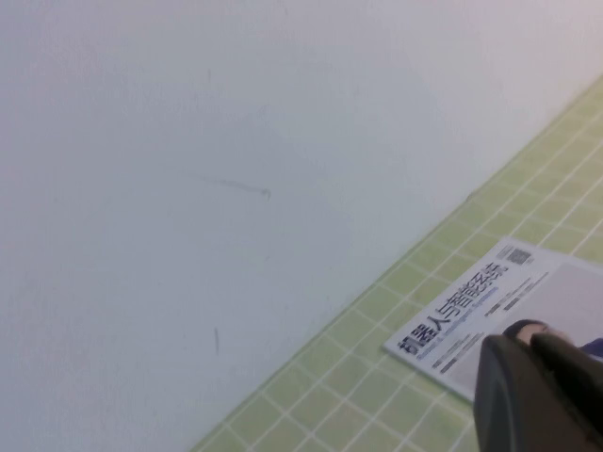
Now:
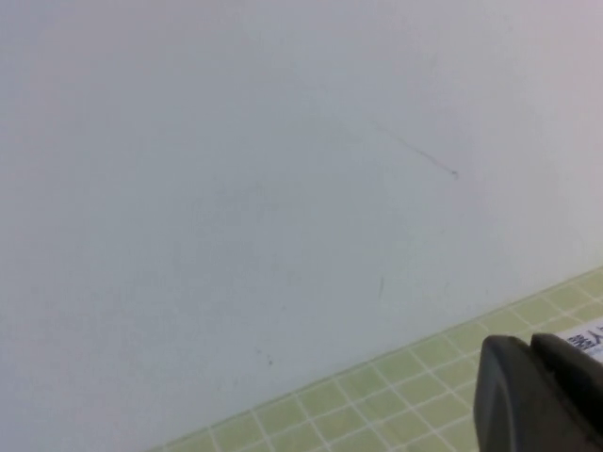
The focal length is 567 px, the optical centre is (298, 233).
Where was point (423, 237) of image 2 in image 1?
[243, 277]
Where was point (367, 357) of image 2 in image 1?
[219, 418]
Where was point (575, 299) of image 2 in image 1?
[410, 281]
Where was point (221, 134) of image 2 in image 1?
out of view
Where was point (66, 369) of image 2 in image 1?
out of view
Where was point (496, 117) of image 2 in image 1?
[284, 128]
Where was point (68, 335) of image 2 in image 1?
out of view
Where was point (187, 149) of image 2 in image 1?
out of view
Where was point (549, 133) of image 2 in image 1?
[345, 127]
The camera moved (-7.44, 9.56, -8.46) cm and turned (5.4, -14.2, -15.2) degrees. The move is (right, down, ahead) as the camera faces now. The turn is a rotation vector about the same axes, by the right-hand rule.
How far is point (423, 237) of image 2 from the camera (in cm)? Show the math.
Same point in image 1: (243, 277)
Lens distortion: small
Without the rotation = (243, 277) rotated by (-5.4, 14.2, 15.2) degrees = (366, 334)
Shift in y = 334 - 237 = 97 px
Pixels from centre = 334 - 233 = 101 px
Depth = (focal length · move down - pixels from centre · move ahead) / shift = (567 · 9.56 - 101 · (-8.46)) / 97 = (5420.52 - (-854.46)) / 97 = 6274.98 / 97 = 64.7 cm
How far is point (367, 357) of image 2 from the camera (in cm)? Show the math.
Same point in image 1: (219, 418)
Lens distortion: small
Without the rotation = (219, 418) rotated by (-5.4, 14.2, 15.2) degrees = (304, 466)
Shift in y = 466 - 357 = 109 px
Pixels from centre = 466 - 233 = 233 px
Depth = (focal length · move down - pixels from centre · move ahead) / shift = (567 · 9.56 - 233 · (-8.46)) / 109 = (5420.52 - (-1971.18)) / 109 = 7391.7 / 109 = 67.8 cm
